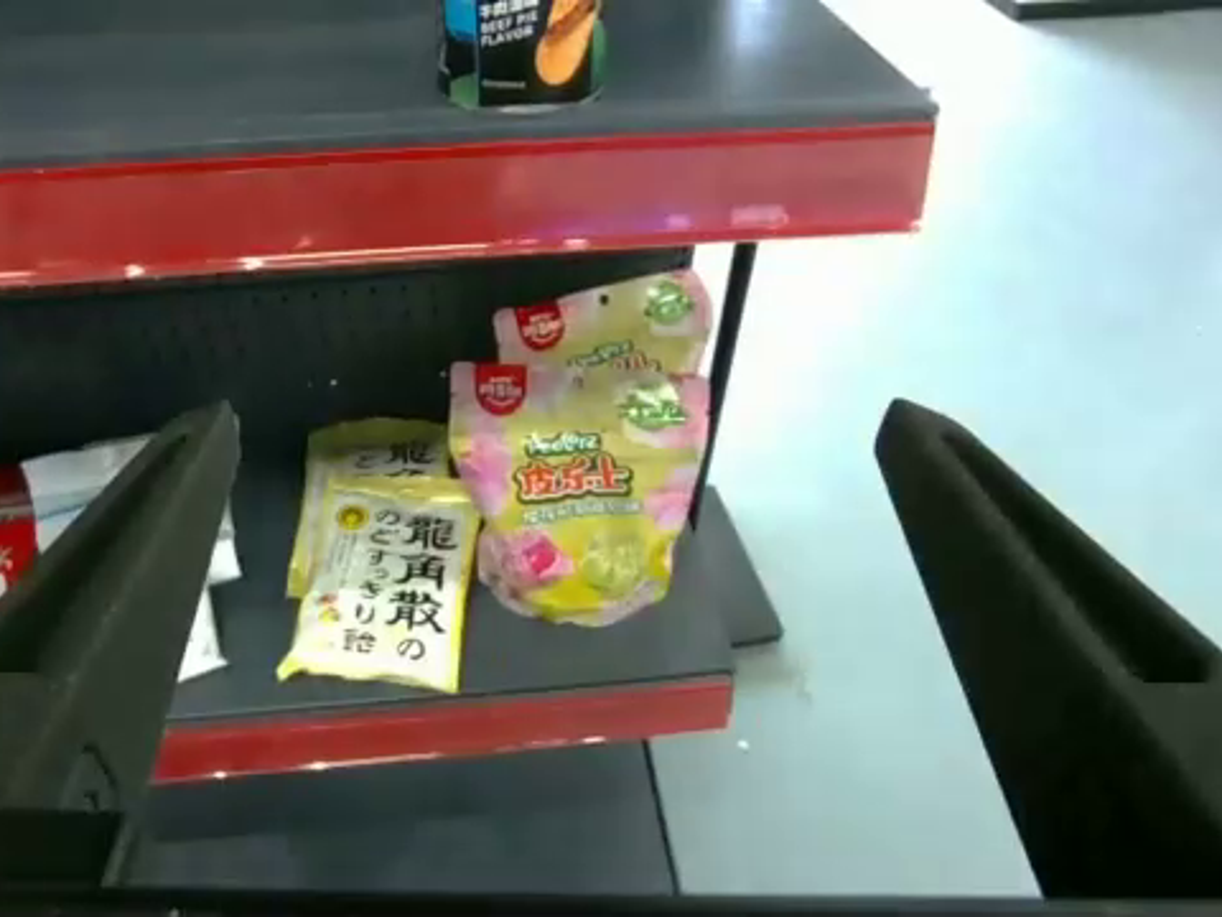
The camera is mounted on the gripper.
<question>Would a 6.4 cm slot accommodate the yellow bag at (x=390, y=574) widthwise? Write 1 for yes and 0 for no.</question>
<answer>0</answer>
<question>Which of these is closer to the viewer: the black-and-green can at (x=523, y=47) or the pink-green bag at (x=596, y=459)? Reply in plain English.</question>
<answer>Of the black-and-green can at (x=523, y=47) and the pink-green bag at (x=596, y=459), the lower depth value goes to the black-and-green can.</answer>
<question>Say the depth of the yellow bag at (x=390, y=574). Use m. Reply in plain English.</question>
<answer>Along the camera's viewing axis, the yellow bag at (x=390, y=574) is 0.643 m out.</answer>
